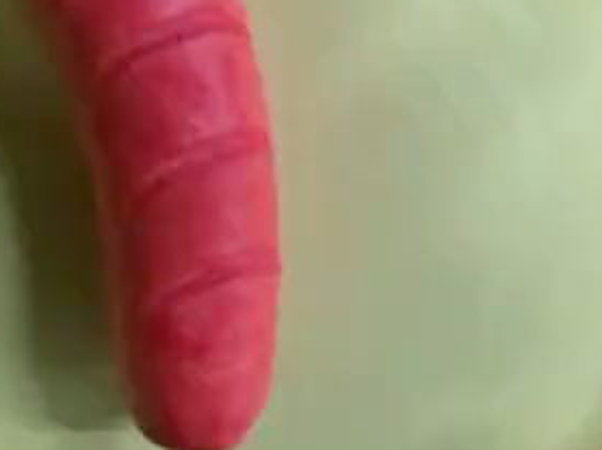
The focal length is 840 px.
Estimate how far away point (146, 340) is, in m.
0.12
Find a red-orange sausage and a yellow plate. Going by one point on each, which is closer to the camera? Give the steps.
Red-orange sausage: pixel (150, 120), depth ≈ 11.3 cm
Yellow plate: pixel (594, 184), depth ≈ 15.0 cm
Comparison: 11.3 < 15.0
Answer: red-orange sausage
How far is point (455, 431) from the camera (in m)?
0.17
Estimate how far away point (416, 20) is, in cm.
13.7
